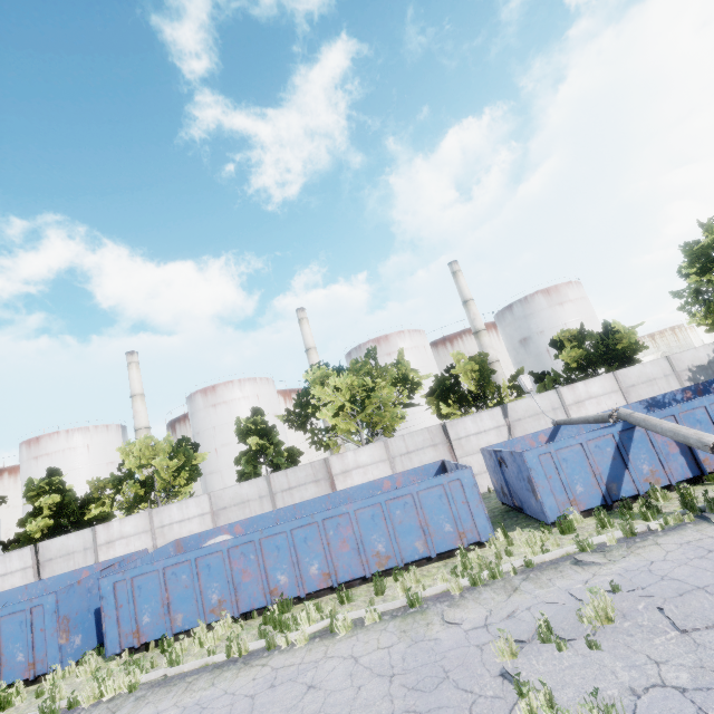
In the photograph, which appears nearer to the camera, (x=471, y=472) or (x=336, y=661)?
(x=336, y=661)

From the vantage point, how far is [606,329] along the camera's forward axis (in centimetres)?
2152

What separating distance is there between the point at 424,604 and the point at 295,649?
3079 millimetres

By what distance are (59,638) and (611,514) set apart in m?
16.4

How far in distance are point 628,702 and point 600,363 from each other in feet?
64.1

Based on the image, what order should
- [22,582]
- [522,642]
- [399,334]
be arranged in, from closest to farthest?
[522,642], [22,582], [399,334]

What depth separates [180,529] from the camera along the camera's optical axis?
17.6 meters

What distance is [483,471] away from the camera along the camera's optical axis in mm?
17453

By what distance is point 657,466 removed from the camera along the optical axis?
10.6m

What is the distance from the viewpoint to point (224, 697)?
6973mm

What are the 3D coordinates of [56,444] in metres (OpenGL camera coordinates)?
(-41.37, -12.05, -49.12)

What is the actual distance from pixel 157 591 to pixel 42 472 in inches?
2080

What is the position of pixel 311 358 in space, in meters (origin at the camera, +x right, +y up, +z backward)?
(-6.52, -0.24, -51.53)

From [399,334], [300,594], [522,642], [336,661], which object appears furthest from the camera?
[399,334]

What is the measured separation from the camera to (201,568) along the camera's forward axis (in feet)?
35.1

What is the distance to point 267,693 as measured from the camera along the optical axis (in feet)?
22.0

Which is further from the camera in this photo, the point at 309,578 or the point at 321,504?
the point at 321,504

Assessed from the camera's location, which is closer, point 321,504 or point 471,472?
point 471,472

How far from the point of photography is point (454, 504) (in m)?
10.7

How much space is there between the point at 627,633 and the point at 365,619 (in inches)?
200

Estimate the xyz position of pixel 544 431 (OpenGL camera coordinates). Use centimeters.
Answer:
(794, -314, -1509)

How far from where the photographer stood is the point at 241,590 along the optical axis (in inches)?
413

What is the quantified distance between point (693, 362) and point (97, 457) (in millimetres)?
65071
